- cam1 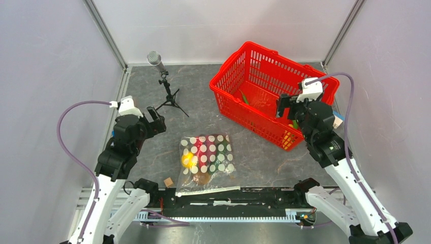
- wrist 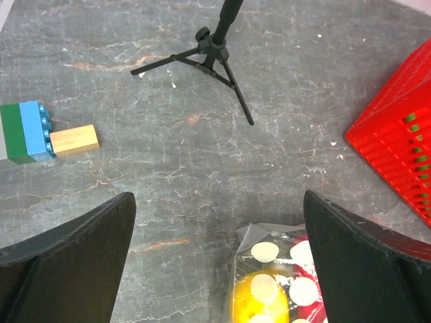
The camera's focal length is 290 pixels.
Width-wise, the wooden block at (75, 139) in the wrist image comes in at 1.2 inches.
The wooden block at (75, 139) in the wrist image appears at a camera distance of 13.5 inches.
